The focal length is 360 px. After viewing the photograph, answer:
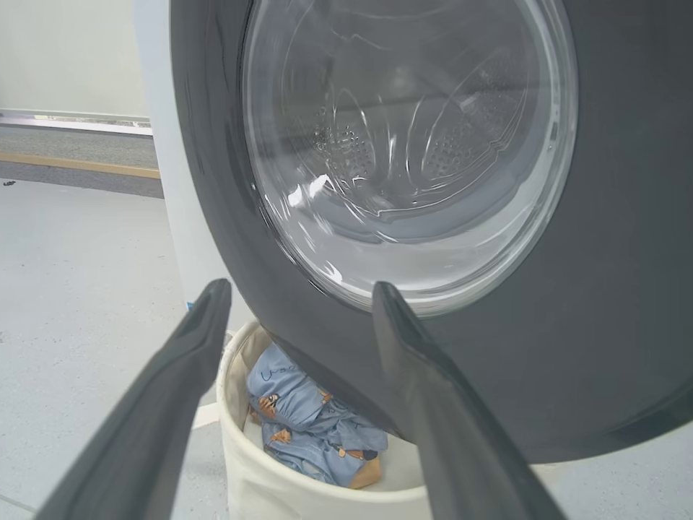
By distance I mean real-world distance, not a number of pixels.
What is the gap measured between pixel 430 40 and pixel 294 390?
409mm

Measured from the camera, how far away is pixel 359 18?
35.4cm

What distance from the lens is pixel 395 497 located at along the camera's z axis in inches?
12.12

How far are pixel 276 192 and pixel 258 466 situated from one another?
11.88 inches

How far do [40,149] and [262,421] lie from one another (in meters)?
1.394

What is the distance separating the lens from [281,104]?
401 millimetres

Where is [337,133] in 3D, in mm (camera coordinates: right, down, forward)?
(-12, -155, 435)

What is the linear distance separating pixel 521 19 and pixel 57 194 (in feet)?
4.772

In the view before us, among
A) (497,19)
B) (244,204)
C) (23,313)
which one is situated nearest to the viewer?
(497,19)

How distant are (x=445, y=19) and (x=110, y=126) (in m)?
1.383

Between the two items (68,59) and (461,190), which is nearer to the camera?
(461,190)

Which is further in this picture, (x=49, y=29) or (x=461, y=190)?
(x=49, y=29)

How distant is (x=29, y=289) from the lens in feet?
2.518

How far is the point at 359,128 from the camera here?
1.406 feet

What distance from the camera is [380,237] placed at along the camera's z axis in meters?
0.469

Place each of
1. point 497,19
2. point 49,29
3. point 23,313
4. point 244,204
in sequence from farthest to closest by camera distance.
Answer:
point 49,29
point 23,313
point 244,204
point 497,19

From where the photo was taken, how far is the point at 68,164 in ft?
3.741

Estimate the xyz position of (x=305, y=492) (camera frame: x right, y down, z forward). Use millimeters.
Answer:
(-36, 204, 311)

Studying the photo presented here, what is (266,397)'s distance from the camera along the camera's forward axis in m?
0.422

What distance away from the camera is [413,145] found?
42.9cm

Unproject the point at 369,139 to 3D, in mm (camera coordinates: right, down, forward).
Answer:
(27, -147, 434)

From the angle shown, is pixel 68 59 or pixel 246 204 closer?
pixel 246 204

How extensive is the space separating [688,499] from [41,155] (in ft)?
6.075
